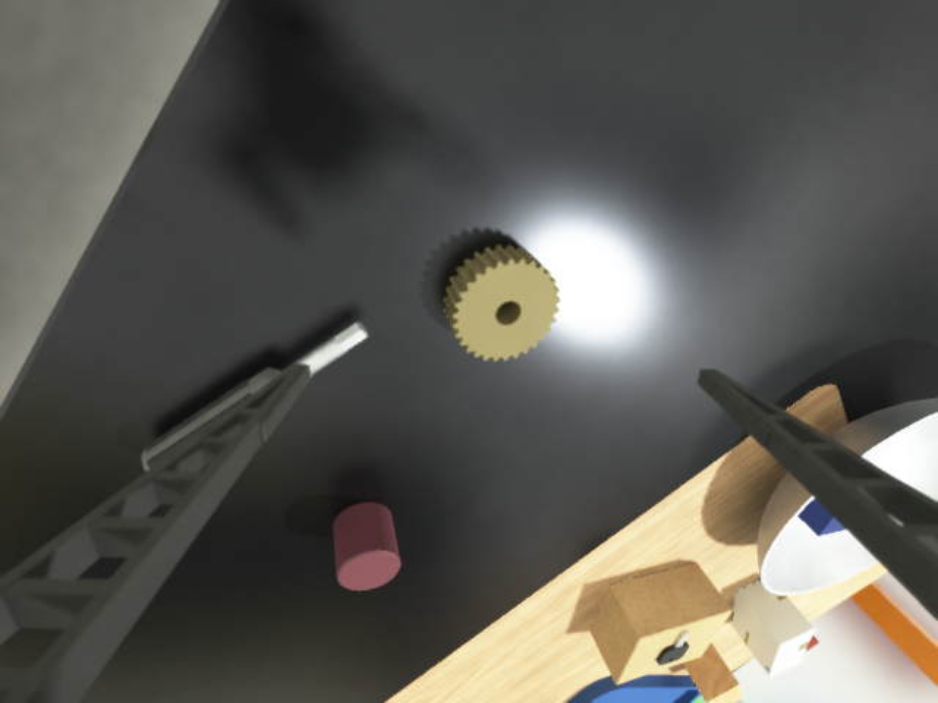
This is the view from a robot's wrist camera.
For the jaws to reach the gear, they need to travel 0 millimeters to the left, 8 millimeters up and 56 millimeters forward.
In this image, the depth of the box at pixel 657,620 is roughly 334 millimeters.
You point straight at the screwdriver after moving 89 millimeters to the left and 25 millimeters down.
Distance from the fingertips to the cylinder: 132 millimeters.
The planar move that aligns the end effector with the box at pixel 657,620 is 124 millimeters to the right and 250 millimeters down.
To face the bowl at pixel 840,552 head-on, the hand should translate 292 millimeters to the right and 244 millimeters down.
